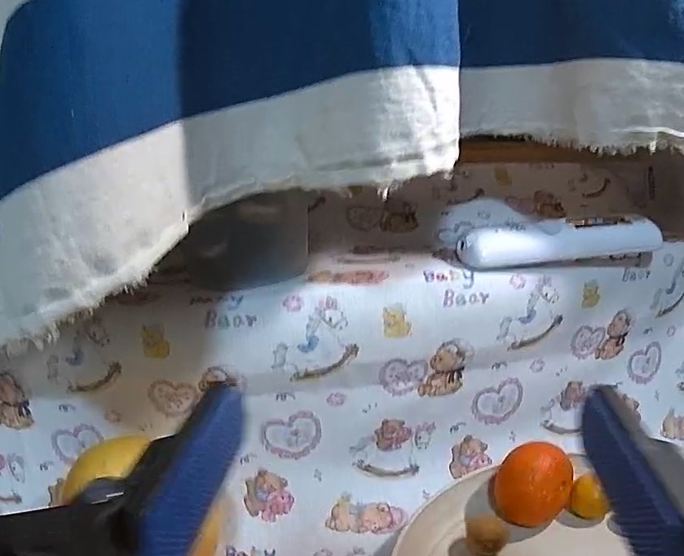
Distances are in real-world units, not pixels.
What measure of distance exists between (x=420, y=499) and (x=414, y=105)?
23.6 cm

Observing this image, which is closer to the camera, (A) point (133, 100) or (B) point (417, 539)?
(A) point (133, 100)

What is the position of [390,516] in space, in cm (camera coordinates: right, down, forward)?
(2.7, 14.9, 28.7)

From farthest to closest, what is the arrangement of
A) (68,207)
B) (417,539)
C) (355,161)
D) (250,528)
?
1. (250,528)
2. (417,539)
3. (355,161)
4. (68,207)

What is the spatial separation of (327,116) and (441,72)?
0.053m

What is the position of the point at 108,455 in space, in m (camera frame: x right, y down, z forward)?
(-0.119, 0.089, 0.222)

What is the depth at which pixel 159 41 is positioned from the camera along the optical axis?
17.7 centimetres

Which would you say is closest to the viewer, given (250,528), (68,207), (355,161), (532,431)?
(68,207)

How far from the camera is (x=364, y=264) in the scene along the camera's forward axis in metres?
0.314

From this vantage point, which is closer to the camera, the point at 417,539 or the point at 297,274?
the point at 417,539

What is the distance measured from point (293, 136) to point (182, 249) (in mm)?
121

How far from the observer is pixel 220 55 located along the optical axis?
20.4 cm

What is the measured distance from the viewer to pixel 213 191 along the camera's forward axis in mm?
221

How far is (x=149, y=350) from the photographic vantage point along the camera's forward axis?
256 mm

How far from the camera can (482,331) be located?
287 millimetres

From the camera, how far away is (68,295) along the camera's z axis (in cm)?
15.6

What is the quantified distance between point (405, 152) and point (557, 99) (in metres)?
0.151

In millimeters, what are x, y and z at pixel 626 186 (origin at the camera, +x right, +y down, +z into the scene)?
(266, -85, 410)

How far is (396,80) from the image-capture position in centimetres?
19.0

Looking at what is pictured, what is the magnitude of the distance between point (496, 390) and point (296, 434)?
5.09 inches

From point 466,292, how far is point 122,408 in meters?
0.211

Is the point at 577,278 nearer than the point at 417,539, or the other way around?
the point at 417,539

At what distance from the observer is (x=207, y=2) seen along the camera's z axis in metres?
0.195
